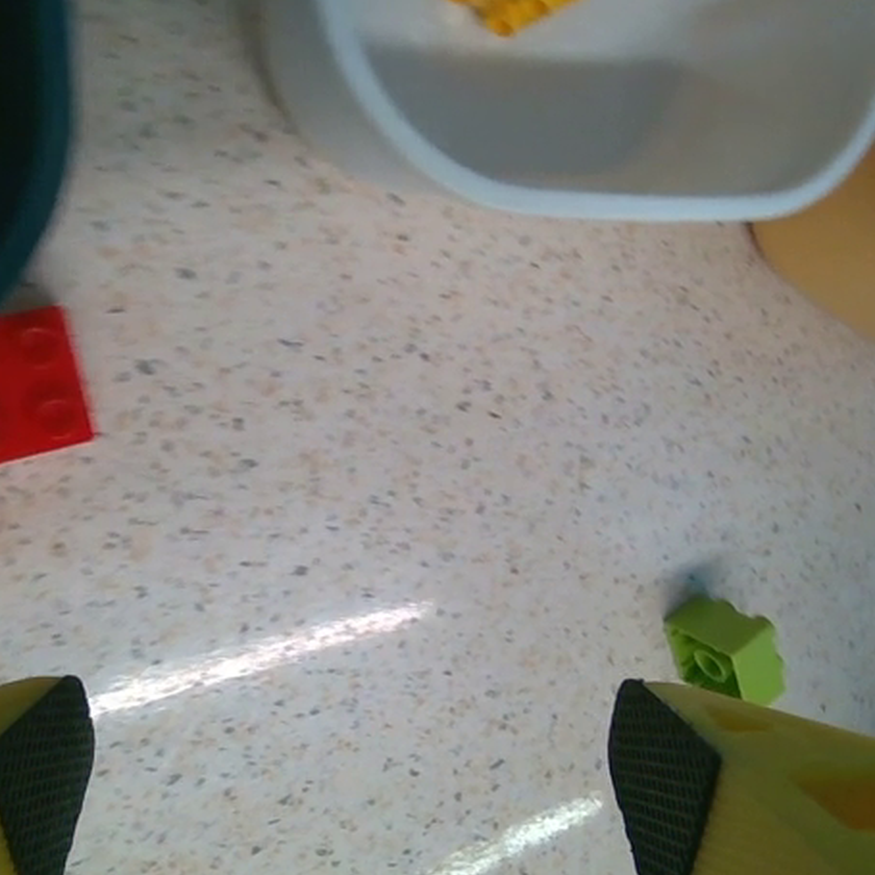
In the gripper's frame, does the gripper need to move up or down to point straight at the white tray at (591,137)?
It's up in the gripper's frame.
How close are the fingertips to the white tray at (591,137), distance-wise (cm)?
Something like 20 centimetres.
